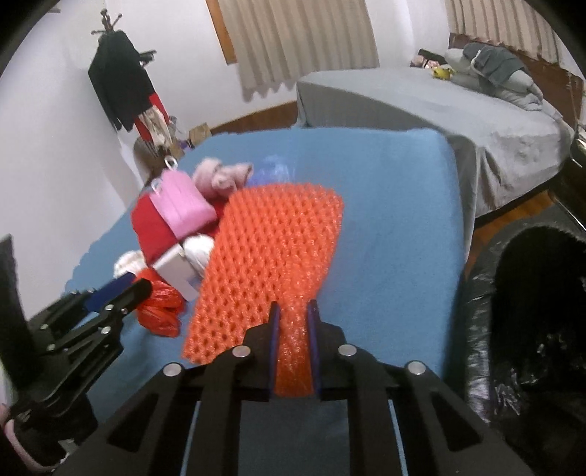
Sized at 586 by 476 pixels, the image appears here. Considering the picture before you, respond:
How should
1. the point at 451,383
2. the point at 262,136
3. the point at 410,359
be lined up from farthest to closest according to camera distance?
the point at 262,136
the point at 410,359
the point at 451,383

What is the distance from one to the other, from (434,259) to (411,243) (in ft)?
0.089

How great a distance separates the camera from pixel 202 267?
16.6 cm

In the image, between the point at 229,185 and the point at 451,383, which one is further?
the point at 229,185

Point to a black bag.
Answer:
(533, 311)

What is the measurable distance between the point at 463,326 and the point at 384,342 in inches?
2.28

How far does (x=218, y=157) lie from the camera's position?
17.61 inches

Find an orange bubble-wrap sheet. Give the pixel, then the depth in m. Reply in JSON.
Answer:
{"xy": [274, 249], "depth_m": 0.149}

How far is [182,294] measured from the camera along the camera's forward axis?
0.615 ft

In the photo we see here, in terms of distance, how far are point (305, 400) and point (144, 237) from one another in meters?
0.187

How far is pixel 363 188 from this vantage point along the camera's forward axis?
0.257 m

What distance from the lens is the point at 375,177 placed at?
26.8 cm

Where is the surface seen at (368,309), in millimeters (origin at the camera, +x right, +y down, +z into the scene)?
(56, 52, 156)

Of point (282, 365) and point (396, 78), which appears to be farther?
point (396, 78)

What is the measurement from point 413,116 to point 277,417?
863mm

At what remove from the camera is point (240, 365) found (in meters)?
0.068

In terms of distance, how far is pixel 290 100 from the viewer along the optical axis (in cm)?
218.5

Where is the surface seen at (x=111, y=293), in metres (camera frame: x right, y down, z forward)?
(-0.154, 0.044, 0.142)

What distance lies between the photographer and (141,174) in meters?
1.542
